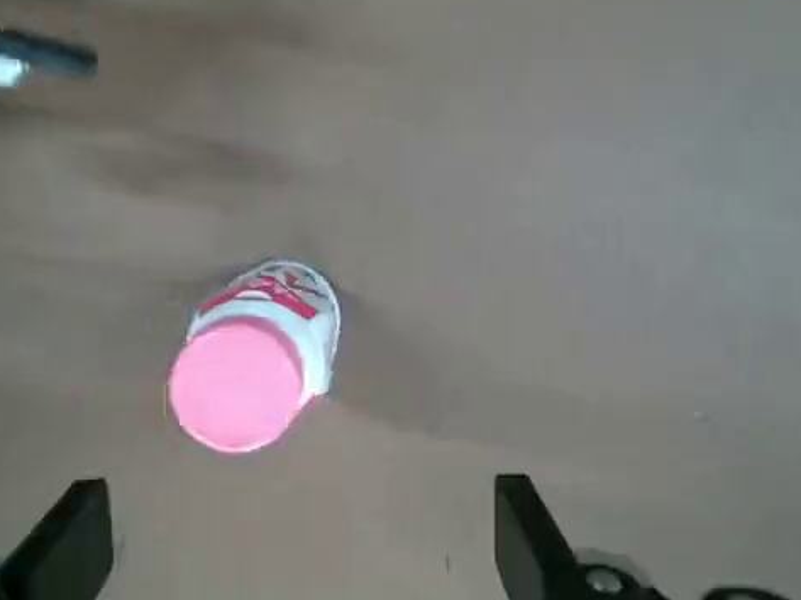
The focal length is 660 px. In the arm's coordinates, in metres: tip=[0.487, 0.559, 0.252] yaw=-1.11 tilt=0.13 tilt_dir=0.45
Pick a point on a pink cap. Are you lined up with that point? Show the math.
Pink cap: at (237, 382)
Going straight down, the gripper lands at: (331, 348)
Error right in the picture ≈ -0.022 m
Error up in the picture ≈ 0.017 m, after correcting for the viewing angle (in raw pixels, the point is below the landing spot)
Picture right, in the arm's axes = (cos(yaw), sin(yaw)) = (cos(-1.11), sin(-1.11)) = (0.445, -0.896)
Picture up, in the arm's axes = (-sin(yaw), cos(yaw)) = (0.896, 0.445)
Move = error right * picture right + error up * picture up = -0.022 * (0.445, -0.896) + 0.017 * (0.896, 0.445) = (0.005, 0.027) m
New position = tip + move = (0.487, 0.559) + (0.005, 0.027) = (0.492, 0.586) m
Length of the move = sqrt(0.005^2 + 0.027^2) = 0.027 m
Lined up (within 0.02 m)? 0.027 >= 0.02, so no
